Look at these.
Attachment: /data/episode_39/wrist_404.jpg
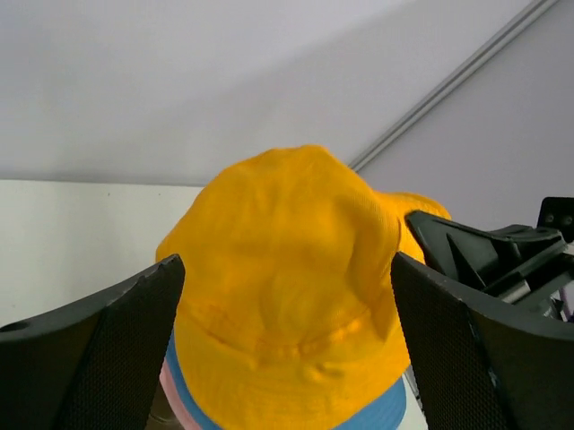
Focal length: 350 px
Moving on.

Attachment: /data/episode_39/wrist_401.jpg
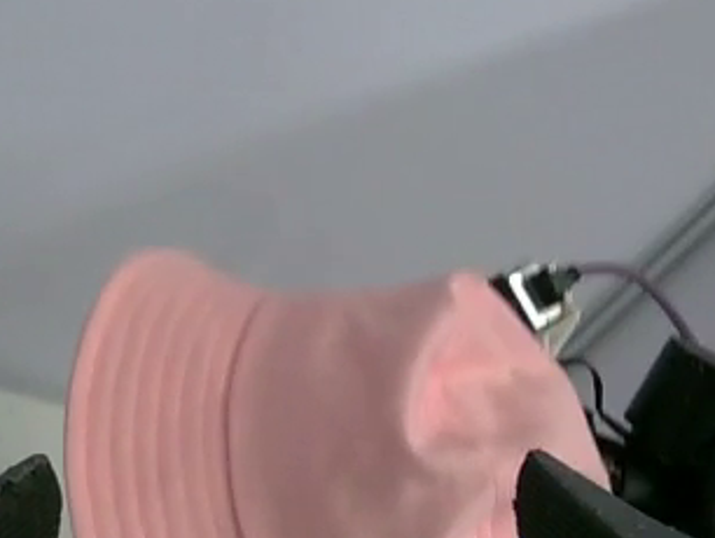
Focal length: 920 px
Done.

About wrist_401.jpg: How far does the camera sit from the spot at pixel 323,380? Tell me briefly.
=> I'd estimate 30.3 cm.
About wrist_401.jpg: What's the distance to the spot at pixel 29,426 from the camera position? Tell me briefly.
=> Maybe 81.4 cm.
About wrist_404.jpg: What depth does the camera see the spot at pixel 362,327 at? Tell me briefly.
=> 22.1 cm or so.
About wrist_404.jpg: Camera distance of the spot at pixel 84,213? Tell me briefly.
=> Maybe 64.1 cm.
